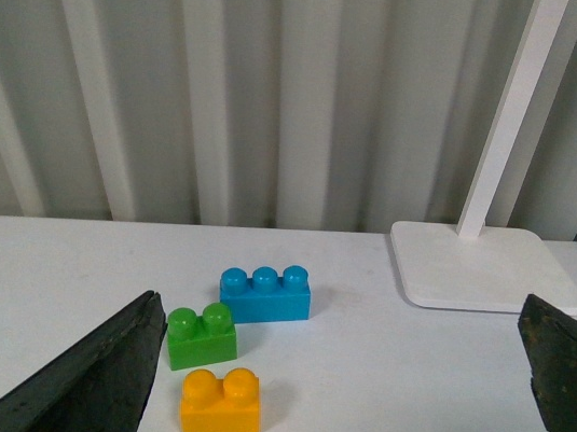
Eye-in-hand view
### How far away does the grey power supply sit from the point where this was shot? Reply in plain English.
The camera can't see the grey power supply from here.

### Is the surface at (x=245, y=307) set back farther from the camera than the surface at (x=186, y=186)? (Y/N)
N

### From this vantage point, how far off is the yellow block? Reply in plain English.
The yellow block appears at a camera distance of 13.3 inches.

